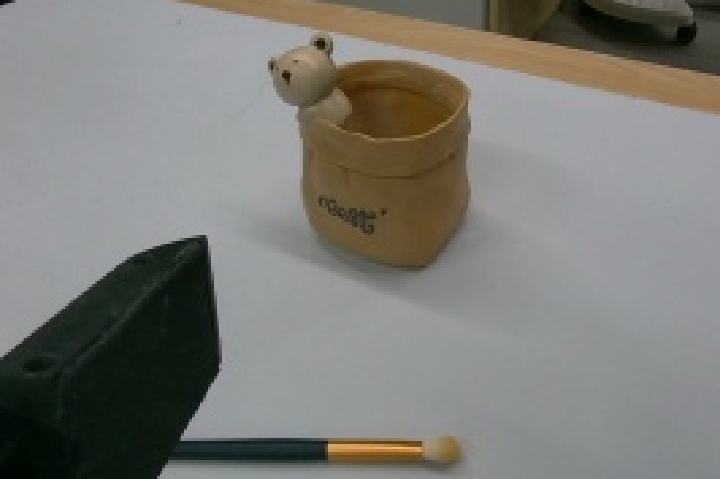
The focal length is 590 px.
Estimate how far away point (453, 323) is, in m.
0.261
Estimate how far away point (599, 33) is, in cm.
180.8
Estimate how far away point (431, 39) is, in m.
0.521
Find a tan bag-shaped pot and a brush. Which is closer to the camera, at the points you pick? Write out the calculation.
Tan bag-shaped pot: at (383, 166), depth ≈ 24.5 cm
Brush: at (339, 450), depth ≈ 21.2 cm
Depths: 21.2 < 24.5
Closer to the camera: brush
